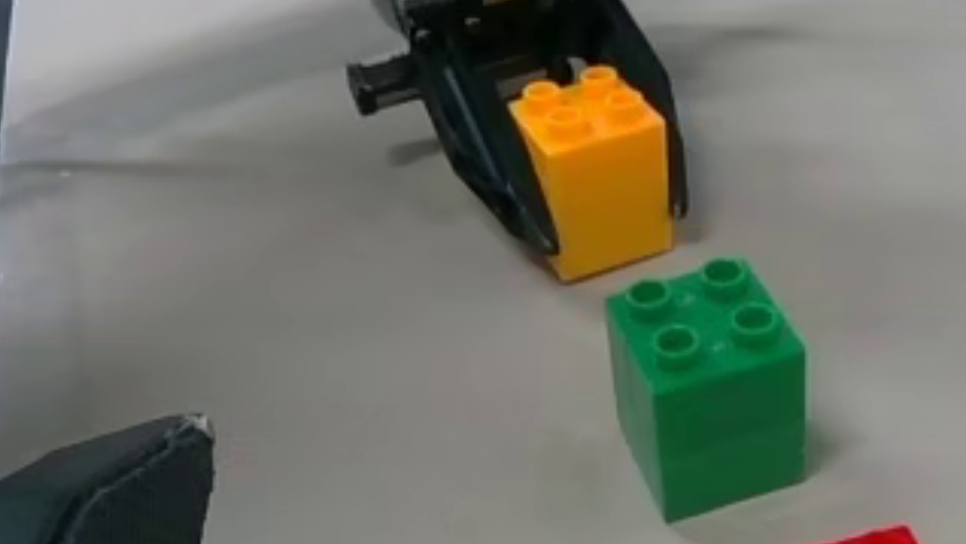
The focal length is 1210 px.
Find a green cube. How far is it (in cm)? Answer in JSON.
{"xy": [706, 360], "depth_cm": 22.2}
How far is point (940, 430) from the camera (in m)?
0.25
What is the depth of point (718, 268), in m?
0.24
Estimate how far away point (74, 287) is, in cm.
33.5
